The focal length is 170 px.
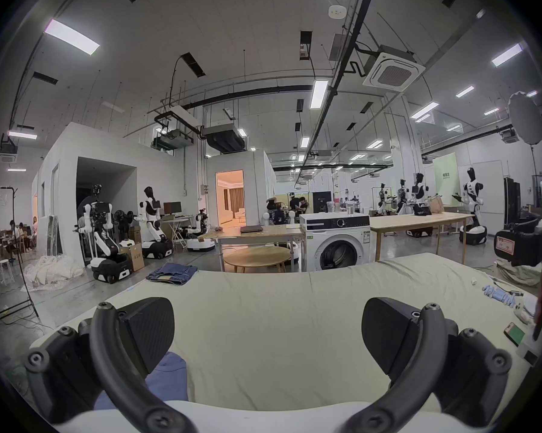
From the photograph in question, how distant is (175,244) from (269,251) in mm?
3339

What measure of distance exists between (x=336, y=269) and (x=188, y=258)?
9.815 ft

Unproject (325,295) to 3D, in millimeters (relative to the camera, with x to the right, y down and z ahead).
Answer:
(239, 347, 680)

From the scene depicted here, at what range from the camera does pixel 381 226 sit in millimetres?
1324

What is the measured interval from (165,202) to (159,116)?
8.312ft

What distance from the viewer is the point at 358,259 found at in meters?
1.369

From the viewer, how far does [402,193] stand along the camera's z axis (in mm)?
4241

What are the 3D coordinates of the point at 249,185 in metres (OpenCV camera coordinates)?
(-0.812, -1.162, 6.251)

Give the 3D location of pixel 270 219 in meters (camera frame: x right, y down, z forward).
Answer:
(-0.005, 0.046, 2.900)

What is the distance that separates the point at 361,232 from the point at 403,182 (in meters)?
4.438

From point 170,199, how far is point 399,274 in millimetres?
5960

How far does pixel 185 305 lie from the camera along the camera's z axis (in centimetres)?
61.1

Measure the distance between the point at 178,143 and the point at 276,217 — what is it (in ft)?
15.265

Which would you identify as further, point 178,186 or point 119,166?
point 178,186

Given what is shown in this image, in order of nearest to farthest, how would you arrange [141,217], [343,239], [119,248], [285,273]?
[285,273] < [343,239] < [119,248] < [141,217]

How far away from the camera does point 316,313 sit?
559 mm

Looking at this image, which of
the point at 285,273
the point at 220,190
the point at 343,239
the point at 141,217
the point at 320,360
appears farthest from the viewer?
the point at 220,190

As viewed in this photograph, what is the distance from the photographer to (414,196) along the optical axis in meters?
3.329

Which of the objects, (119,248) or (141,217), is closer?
(119,248)

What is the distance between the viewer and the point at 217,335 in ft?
1.474

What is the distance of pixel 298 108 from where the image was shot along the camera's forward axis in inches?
256.92

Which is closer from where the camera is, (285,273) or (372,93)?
(285,273)

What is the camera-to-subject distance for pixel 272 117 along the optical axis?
282.35 inches
